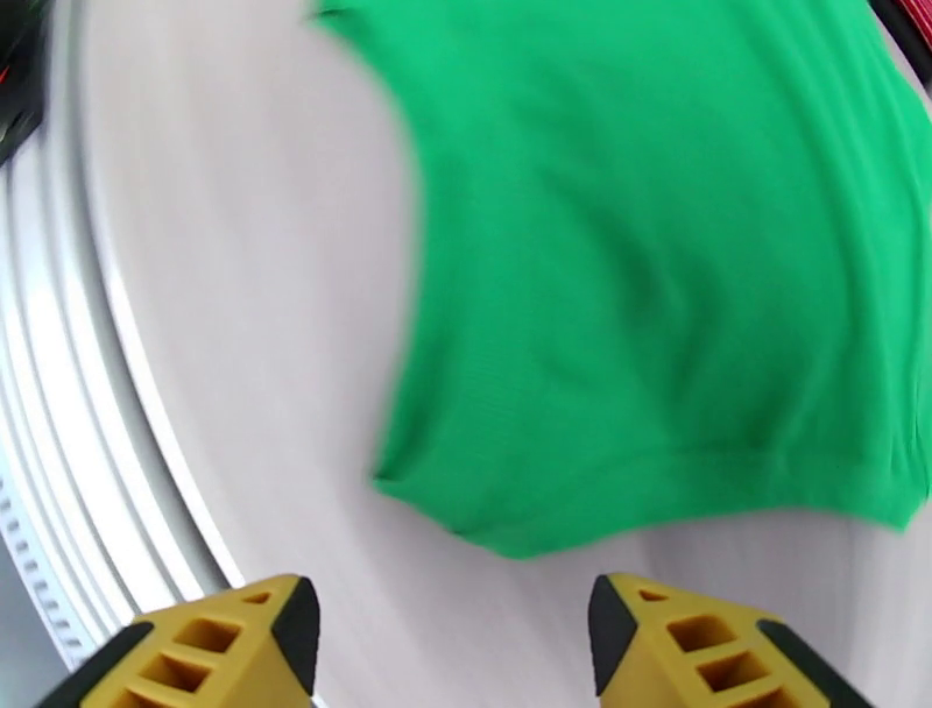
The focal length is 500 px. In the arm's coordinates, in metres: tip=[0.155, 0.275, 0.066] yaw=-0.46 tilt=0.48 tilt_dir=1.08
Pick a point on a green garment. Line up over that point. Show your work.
Green garment: pixel (652, 234)
Spot straight below the gripper: (465, 517)
Offset right in the image ≈ 0.061 m
Offset up in the image ≈ 0.088 m
Image right, in the arm's axes = (cos(yaw), sin(yaw)) = (cos(-0.46), sin(-0.46)) = (0.896, -0.444)
Image up, in the arm's axes = (-sin(yaw), cos(yaw)) = (0.444, 0.896)
Move = offset right × image right + offset up × image up = 0.061 × (0.896, -0.444) + 0.088 × (0.444, 0.896) = (0.094, 0.052) m
Goal = tip + move = (0.155, 0.275) + (0.094, 0.052) = (0.249, 0.327) m
Length of the move = √(0.094² + 0.052²) = 0.107 m
Lined up already (within 0.02 m)? 0.107 ≥ 0.02, so no
